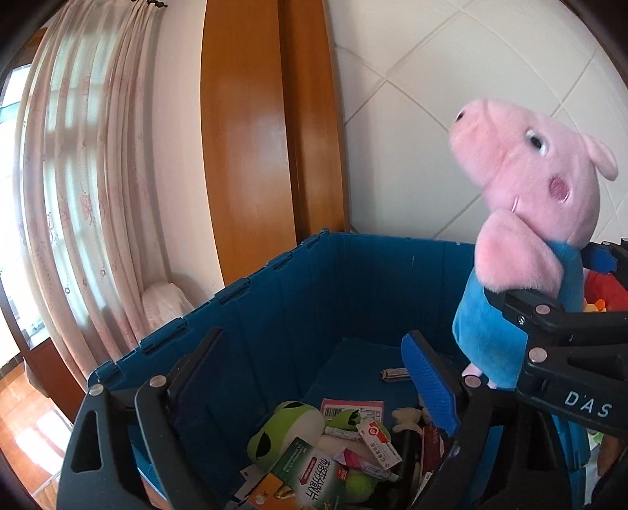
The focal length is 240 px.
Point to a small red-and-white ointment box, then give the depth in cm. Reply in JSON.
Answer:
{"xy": [379, 437], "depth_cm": 26.1}

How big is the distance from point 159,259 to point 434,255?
124.1 cm

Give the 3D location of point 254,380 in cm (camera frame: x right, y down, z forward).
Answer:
(-9.0, 17.9, 33.8)

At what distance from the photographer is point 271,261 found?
1.275 feet

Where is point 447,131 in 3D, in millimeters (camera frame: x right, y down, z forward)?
(362, -360, 501)

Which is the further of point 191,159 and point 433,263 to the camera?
point 191,159

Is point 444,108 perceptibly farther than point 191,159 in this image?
No

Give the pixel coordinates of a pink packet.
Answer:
[351,408]

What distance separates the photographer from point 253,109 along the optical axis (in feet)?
1.733

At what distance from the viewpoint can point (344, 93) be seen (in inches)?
22.12

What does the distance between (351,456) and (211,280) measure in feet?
3.306

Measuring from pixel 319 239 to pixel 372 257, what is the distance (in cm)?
13.3

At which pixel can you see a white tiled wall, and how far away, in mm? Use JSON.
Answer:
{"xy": [451, 98], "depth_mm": 456}

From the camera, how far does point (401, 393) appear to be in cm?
44.6

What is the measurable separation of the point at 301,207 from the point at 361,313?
0.318 meters

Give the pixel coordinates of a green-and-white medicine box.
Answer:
[314, 475]

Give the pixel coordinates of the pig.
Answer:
(530,220)

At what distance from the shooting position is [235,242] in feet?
2.323

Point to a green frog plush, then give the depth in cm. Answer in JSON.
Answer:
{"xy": [287, 432], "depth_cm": 26.5}

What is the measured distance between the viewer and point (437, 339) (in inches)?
20.89

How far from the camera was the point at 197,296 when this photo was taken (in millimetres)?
1166

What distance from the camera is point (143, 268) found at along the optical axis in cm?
100.9

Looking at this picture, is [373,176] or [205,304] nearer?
[205,304]
